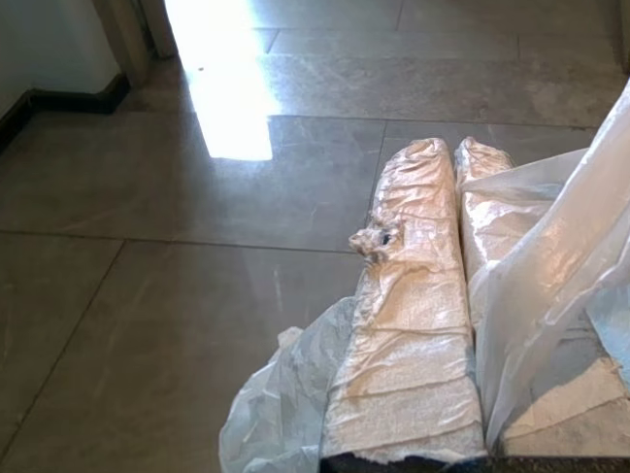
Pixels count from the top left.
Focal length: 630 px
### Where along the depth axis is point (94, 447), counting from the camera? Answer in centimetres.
roughly 86.4 centimeters

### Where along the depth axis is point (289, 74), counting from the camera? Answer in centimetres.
roughly 143.8 centimeters

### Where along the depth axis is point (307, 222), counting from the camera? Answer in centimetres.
roughly 109.9 centimeters

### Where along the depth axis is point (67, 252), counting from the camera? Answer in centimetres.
roughly 112.3 centimeters

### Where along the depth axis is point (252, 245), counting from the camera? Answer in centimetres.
roughly 107.8 centimeters

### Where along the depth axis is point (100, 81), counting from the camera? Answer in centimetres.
roughly 137.3 centimeters

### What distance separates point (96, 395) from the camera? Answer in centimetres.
roughly 91.7 centimeters

